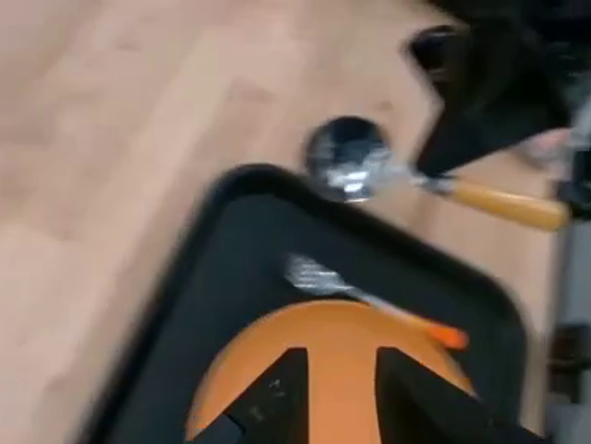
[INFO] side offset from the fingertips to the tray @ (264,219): left by 4 cm
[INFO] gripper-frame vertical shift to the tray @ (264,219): down by 5 cm
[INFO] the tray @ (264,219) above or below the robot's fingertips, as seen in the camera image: above
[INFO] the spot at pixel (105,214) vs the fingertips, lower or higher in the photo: higher
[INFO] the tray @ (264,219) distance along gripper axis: 38 cm
